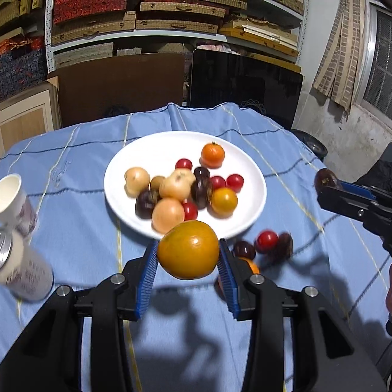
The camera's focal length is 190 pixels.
Please check if the orange fruit seen at column 189, row 248's width goes beyond 2 centimeters.
Yep.
Camera-wise, the orange fruit seen at column 189, row 248 or the red fruit seen at column 266, row 241, which is closer? Reply in plain English.
Pretty sure it's the orange fruit.
